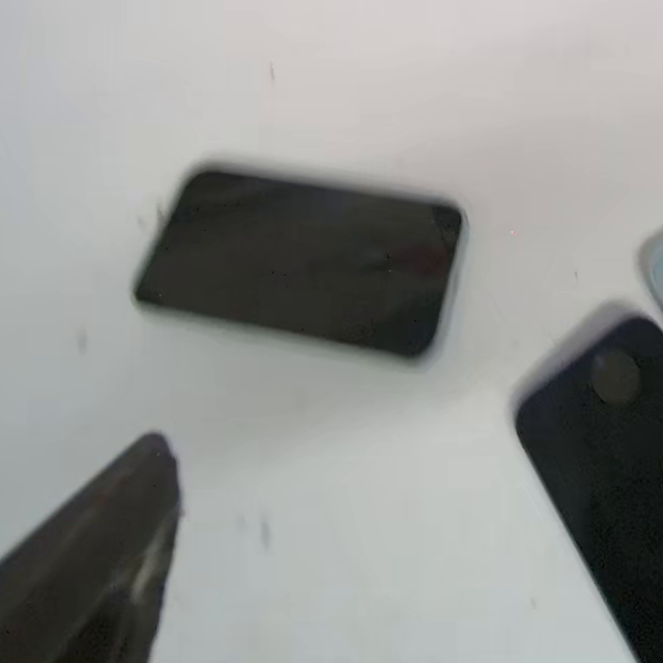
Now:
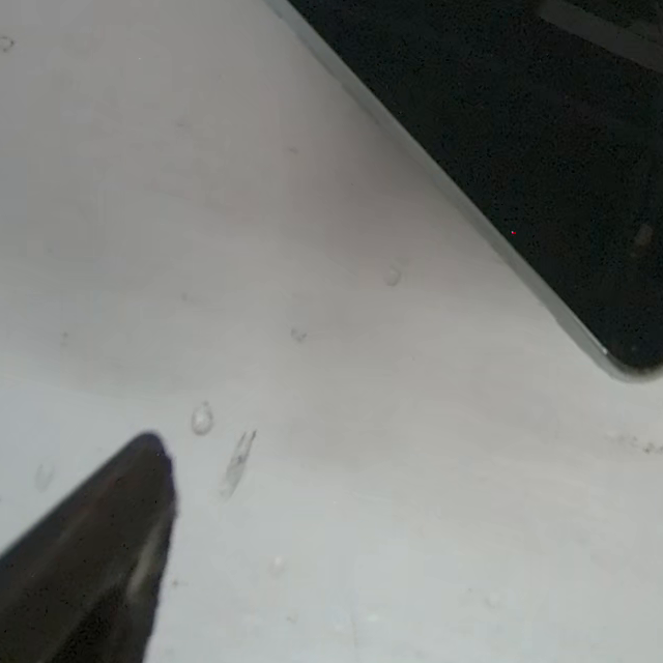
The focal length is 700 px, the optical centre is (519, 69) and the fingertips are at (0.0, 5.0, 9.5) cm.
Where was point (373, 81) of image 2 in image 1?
[250, 322]
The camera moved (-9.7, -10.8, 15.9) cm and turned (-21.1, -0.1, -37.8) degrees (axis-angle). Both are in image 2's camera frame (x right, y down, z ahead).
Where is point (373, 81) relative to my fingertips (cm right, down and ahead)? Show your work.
In image 1: (250, 322)
Lens distortion: small, but non-square pixels can throw off triangulation
Depth ≈ 15.0 cm
Right of the camera = (x - centre x) * depth / focal length = (373 - 519) * 15.0 / 700 = -3.1 cm
Down from the camera = (y - centre y) * depth / focal length = (81 - 69) * 15.0 / 700 = 0.3 cm
Offset = (right, down, depth) - fingertips = (-3.1, 0.3, 15.0) - (0.0, 5.0, 9.5) = (-3.1, -4.7, 5.5) cm
Between the fingers? no
